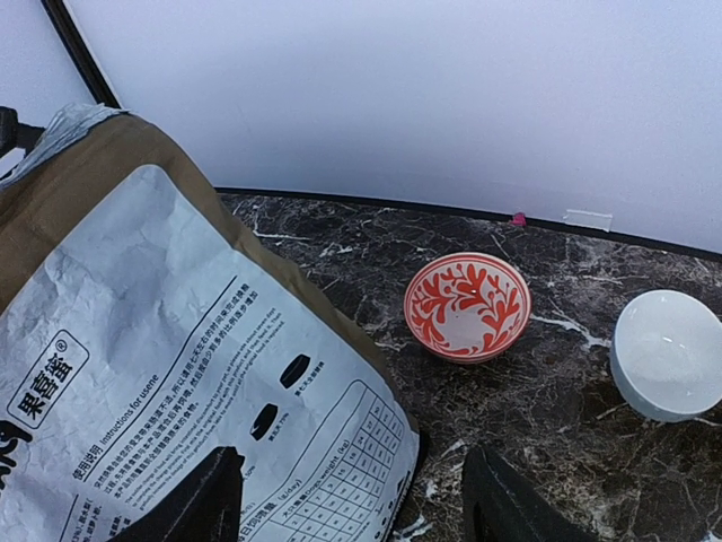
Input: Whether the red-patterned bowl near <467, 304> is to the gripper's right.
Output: yes
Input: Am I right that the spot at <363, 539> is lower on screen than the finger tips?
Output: yes
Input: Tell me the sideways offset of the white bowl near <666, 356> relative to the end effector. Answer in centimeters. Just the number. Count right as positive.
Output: 28.6
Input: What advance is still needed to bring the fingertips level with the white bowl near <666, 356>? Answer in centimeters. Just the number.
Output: 14.5
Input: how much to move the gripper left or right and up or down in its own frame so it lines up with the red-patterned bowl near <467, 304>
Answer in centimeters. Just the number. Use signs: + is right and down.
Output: 11.6, 10.4
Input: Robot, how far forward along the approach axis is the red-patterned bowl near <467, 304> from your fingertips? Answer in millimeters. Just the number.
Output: 263
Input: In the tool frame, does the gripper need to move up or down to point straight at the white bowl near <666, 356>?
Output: down
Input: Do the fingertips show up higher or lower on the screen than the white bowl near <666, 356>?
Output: lower
